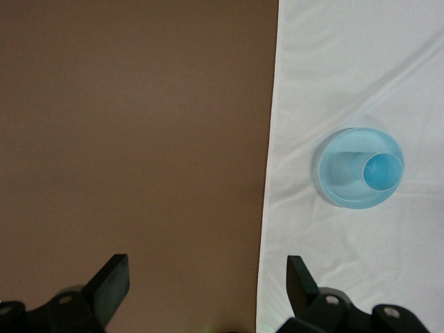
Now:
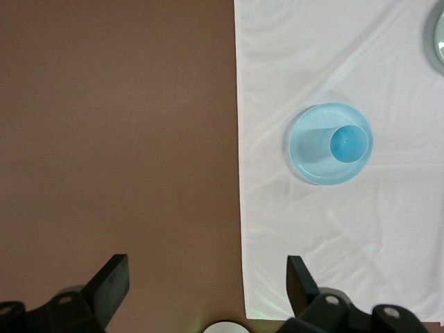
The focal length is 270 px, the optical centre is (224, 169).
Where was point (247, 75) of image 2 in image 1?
[283, 91]
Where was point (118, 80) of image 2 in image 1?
[153, 85]
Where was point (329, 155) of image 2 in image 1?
[358, 179]
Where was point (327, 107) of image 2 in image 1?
[361, 131]
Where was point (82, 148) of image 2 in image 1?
[110, 148]
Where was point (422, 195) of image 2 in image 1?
out of view
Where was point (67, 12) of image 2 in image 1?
[109, 13]
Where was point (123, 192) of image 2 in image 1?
[145, 196]
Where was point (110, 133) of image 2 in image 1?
[139, 137]
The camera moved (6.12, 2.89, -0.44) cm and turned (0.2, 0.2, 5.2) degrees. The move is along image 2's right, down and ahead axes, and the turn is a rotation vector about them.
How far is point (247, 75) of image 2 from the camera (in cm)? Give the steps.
Same point in image 1: (283, 91)
Lens distortion: small
With the camera's turn undone = (283, 91) rotated by (-0.2, -0.2, -5.2) degrees = (275, 87)
Disparity in x = 275 - 247 = 28 px
Pixels from centre = 275 - 224 = 51 px
Depth = (focal length * move right - pixels from centre * move ahead) / disparity = (270 * 6.12 - 51 * (-0.44)) / 28 = (1652.4 - (-22.44)) / 28 = 1674.84 / 28 = 59.8 cm
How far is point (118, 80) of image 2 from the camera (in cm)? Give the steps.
Same point in image 1: (153, 85)
Lens distortion: small
With the camera's turn undone = (153, 85) rotated by (-0.2, -0.2, -5.2) degrees = (145, 93)
Disparity in x = 145 - 118 = 27 px
Pixels from centre = 145 - 224 = -79 px
Depth = (focal length * move right - pixels from centre * move ahead) / disparity = (270 * 6.12 - (-79) * (-0.44)) / 27 = (1652.4 - 34.76) / 27 = 1617.64 / 27 = 59.9 cm
